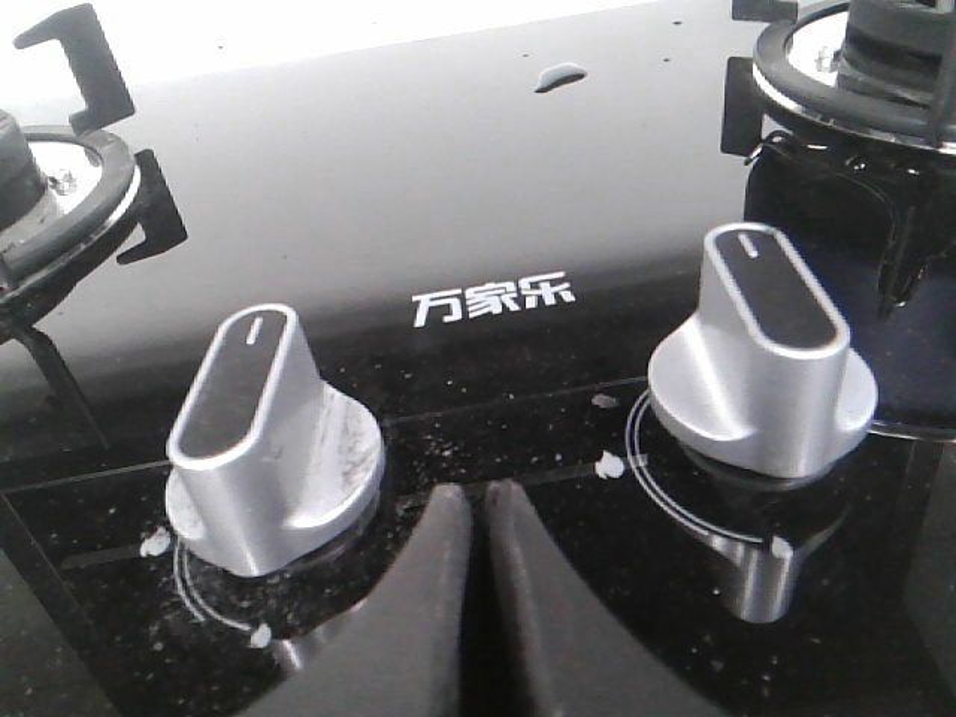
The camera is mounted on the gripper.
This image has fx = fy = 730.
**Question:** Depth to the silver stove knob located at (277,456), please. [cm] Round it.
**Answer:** approximately 13 cm

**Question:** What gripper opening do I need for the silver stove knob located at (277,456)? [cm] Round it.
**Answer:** approximately 4 cm

